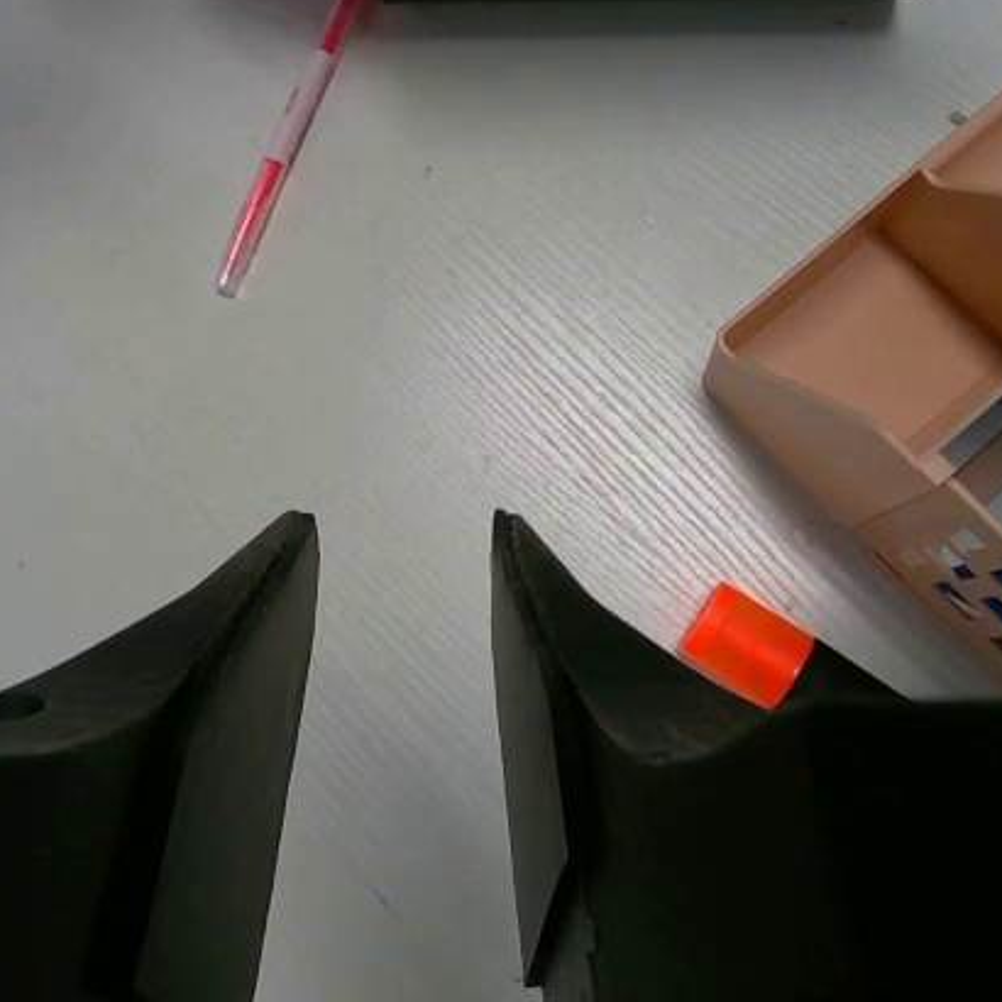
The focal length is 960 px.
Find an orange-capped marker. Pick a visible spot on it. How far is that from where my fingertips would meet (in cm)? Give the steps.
Where the fingertips would meet: at (402, 536), depth ~ 14.9 cm
Orange-capped marker: at (744, 646), depth ~ 28.8 cm
Ahead = object depth - fingertip depth = 28.8 - 14.9 = 13.9 cm
Right of the fingertips ~ 9.7 cm
Down from the fingertips ~ 4.9 cm
Distance = sqrt(ahead**2 + right**2 + down**2) = sqrt(13.9**2 + 9.7**2 + 4.9**2) = 17.6 cm
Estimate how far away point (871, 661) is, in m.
0.294
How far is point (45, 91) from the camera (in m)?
0.393
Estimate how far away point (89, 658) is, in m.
0.089
